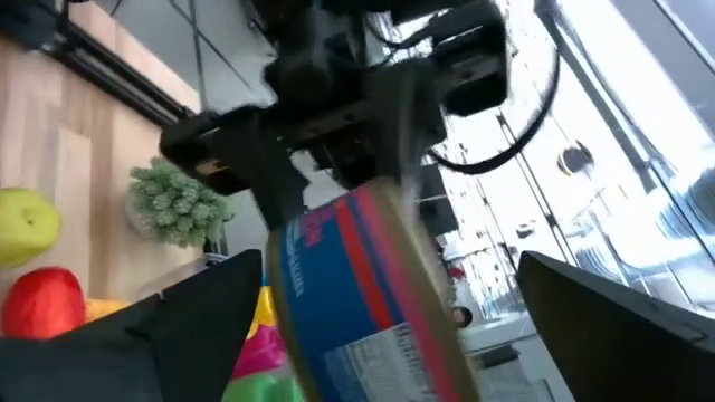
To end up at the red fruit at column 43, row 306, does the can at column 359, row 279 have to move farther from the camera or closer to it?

farther

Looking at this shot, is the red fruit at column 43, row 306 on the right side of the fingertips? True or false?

false

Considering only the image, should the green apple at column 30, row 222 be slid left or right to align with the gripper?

right

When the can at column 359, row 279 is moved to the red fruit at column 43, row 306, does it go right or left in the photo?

left

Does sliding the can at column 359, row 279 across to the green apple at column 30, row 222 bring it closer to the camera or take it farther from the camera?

farther

